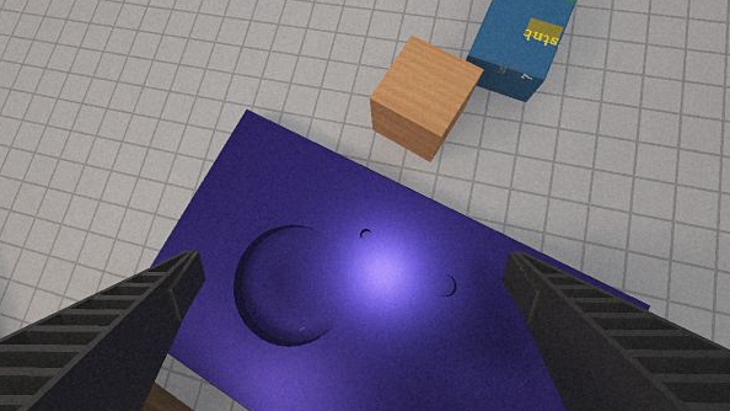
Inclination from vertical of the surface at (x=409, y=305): 90 deg
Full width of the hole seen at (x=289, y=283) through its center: 4.9 cm
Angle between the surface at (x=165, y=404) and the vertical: 0 deg
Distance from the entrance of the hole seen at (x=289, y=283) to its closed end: 0.9 cm
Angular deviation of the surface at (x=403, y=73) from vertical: 90 deg
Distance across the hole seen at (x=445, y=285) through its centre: 0.9 cm
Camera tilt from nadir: 11 deg
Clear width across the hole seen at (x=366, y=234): 0.5 cm
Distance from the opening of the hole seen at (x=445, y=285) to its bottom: 0.5 cm
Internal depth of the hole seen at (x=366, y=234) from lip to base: 0.9 cm
